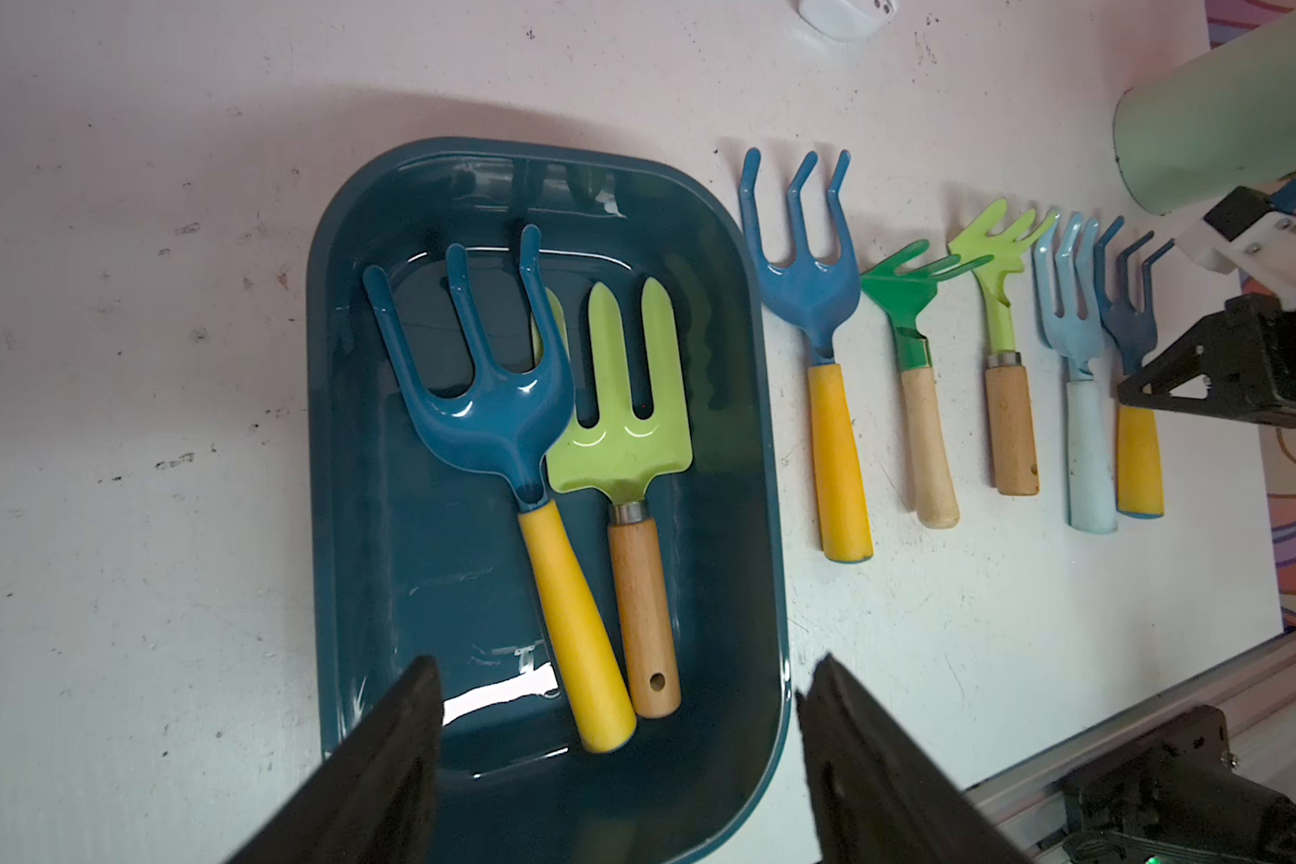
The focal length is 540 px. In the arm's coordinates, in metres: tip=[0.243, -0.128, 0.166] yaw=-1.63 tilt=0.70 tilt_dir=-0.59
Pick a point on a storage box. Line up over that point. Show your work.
Storage box: at (423, 578)
Where the gripper would land: (483, 550)
Gap right in the picture ≈ -0.025 m
Gap up in the picture ≈ -0.008 m
Picture right, in the arm's axes = (cos(yaw), sin(yaw)) = (cos(-1.63), sin(-1.63)) = (-0.059, -0.998)
Picture up, in the arm's axes = (-sin(yaw), cos(yaw)) = (0.998, -0.059)
Move = gap right × picture right + gap up × picture up = -0.025 × (-0.059, -0.998) + (-0.008) × (0.998, -0.059) = (-0.007, 0.025) m
Goal = tip + move = (0.243, -0.128) + (-0.007, 0.025) = (0.236, -0.103) m
Distance to move = √((-0.007)² + 0.025²) = 0.026 m
Lined up already (within 0.02 m)? 0.026 ≥ 0.02, so no
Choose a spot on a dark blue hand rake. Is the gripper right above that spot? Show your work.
Dark blue hand rake: at (483, 411)
Where the gripper would land: (483, 550)
Gap right in the picture ≈ -0.004 m
Gap up in the picture ≈ 0.056 m
Picture right, in the arm's axes = (cos(yaw), sin(yaw)) = (cos(-1.63), sin(-1.63)) = (-0.059, -0.998)
Picture up, in the arm's axes = (-sin(yaw), cos(yaw)) = (0.998, -0.059)
Move = gap right × picture right + gap up × picture up = -0.004 × (-0.059, -0.998) + 0.056 × (0.998, -0.059) = (0.056, 0.001) m
Goal = tip + move = (0.243, -0.128) + (0.056, 0.001) = (0.299, -0.127) m
Distance to move = √(0.056² + 0.001²) = 0.056 m
Lined up (within 0.02 m)? 0.056 ≥ 0.02, so no
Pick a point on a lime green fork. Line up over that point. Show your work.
Lime green fork: at (628, 427)
Where the gripper would land: (483, 550)
Gap right in the picture ≈ 0.063 m
Gap up in the picture ≈ 0.051 m
Picture right, in the arm's axes = (cos(yaw), sin(yaw)) = (cos(-1.63), sin(-1.63)) = (-0.059, -0.998)
Picture up, in the arm's axes = (-sin(yaw), cos(yaw)) = (0.998, -0.059)
Move = gap right × picture right + gap up × picture up = 0.063 × (-0.059, -0.998) + 0.051 × (0.998, -0.059) = (0.047, -0.066) m
Goal = tip + move = (0.243, -0.128) + (0.047, -0.066) = (0.290, -0.194) m
Distance to move = √(0.047² + (-0.066)²) = 0.081 m
Lined up already (within 0.02 m)? 0.081 ≥ 0.02, so no
